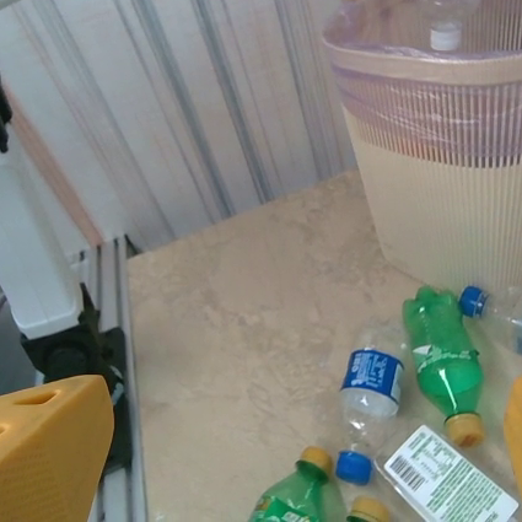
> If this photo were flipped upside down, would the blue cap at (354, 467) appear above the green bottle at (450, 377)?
yes
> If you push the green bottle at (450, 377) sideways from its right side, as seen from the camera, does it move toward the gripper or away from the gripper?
toward the gripper
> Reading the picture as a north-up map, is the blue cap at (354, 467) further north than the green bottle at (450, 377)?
no
